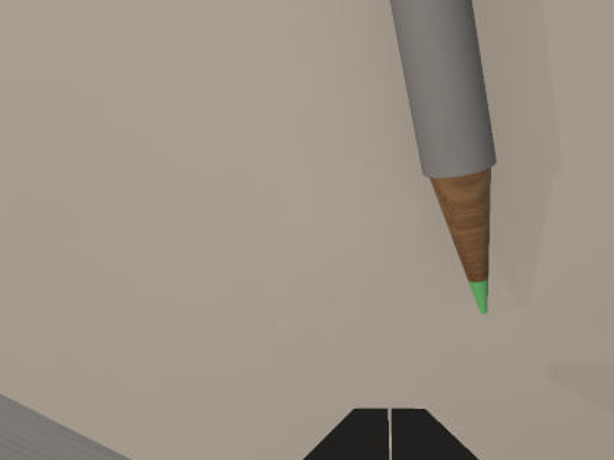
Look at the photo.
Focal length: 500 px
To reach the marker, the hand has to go right.
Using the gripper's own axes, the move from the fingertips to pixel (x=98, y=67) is seven centimetres to the left, seven centimetres up and four centimetres forward.
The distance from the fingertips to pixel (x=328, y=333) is four centimetres.
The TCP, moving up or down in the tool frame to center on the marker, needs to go seven centimetres up.
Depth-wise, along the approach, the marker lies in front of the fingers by two centimetres.
